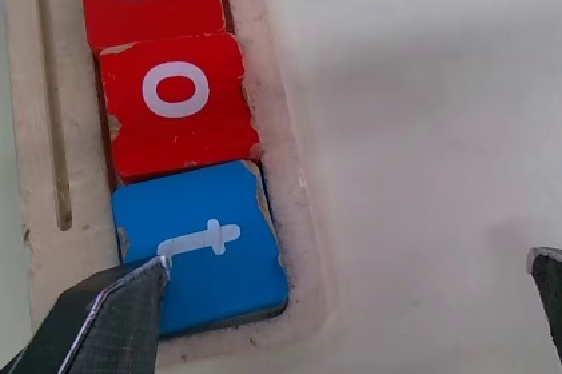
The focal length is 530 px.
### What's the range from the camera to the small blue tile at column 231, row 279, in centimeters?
Around 10.3 cm

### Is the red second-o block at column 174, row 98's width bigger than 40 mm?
Nope

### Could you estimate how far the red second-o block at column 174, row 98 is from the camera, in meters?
Around 0.112 m

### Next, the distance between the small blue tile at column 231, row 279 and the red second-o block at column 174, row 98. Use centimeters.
Around 4.1 cm

